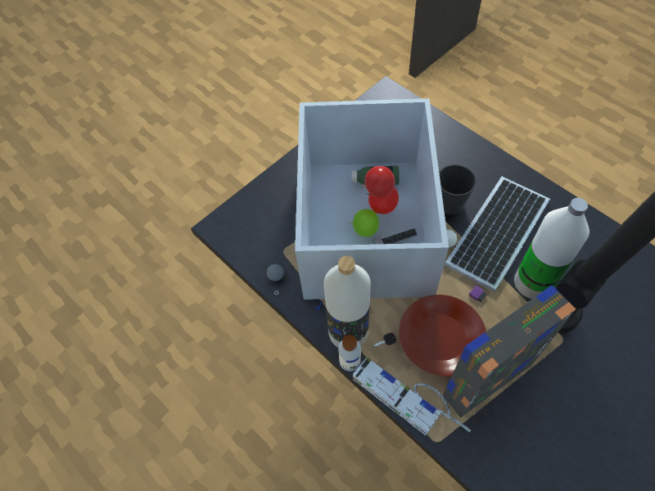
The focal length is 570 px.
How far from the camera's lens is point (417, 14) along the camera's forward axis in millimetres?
2527

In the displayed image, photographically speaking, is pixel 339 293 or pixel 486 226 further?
pixel 486 226

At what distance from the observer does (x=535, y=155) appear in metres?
2.544

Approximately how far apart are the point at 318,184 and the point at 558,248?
2.040 ft

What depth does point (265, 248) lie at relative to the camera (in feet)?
4.547

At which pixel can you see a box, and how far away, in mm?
(506, 350), 932 mm

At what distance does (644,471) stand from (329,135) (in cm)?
97.9

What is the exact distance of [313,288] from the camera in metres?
1.261

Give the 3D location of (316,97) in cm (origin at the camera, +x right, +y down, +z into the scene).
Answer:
(-5.4, -72.1, 278.3)

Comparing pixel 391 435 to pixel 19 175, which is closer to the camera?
pixel 391 435

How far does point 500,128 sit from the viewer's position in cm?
263.1

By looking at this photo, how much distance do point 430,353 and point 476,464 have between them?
235 mm

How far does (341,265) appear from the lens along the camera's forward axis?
0.996 metres

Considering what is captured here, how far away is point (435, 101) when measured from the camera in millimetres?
2735

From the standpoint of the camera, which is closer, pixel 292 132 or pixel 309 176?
pixel 309 176

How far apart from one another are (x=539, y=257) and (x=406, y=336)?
1.053ft

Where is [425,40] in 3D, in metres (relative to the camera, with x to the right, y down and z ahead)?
(0.457, -0.958, 2.666)

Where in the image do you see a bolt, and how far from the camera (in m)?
[395,237], 1.353 m

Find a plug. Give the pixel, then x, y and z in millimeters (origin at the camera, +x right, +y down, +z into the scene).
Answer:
(477, 294), at (339, 110, 1286)

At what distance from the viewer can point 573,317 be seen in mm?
1221

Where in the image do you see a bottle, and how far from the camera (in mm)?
[553,249], 1110 mm
